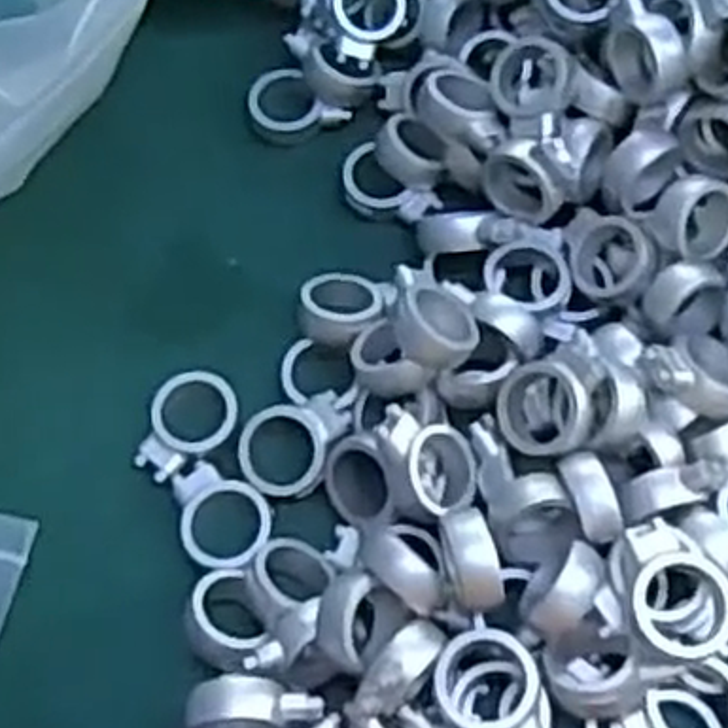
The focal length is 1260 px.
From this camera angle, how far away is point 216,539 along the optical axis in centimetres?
35.9

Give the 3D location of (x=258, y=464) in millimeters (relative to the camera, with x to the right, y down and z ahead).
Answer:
(-31, 28, 366)

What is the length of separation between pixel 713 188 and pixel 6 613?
0.237 m

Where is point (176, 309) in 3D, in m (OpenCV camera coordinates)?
(-0.057, -0.017, 0.384)

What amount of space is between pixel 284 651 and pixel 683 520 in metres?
0.111

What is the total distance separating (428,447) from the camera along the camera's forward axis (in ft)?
1.180

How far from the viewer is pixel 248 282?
38.8cm

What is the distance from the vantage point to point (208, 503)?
36.5 cm

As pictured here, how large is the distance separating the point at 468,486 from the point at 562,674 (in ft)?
0.182

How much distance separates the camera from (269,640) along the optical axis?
0.337 metres

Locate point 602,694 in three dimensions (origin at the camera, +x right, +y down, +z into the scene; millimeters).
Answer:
(59, 82, 326)

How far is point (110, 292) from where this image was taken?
0.385 meters

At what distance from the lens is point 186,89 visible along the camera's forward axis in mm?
423

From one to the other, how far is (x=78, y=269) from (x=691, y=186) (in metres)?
0.186

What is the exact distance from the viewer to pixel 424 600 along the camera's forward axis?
1.086 ft

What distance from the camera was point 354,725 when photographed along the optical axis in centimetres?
32.6
